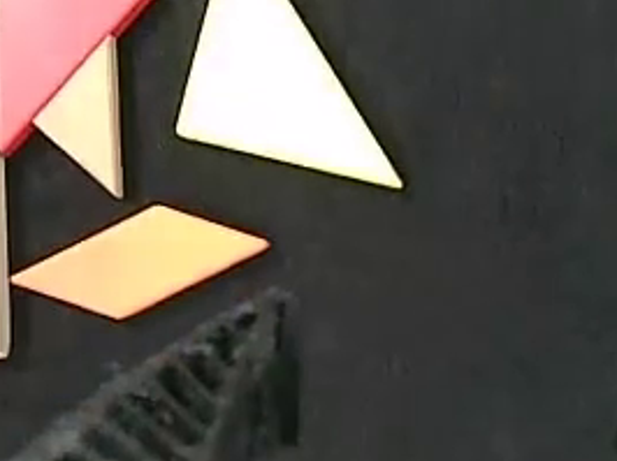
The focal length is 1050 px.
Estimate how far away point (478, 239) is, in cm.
29.9
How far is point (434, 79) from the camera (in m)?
0.30
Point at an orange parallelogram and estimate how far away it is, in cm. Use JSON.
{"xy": [142, 260], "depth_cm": 30.5}
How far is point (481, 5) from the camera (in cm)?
30.4
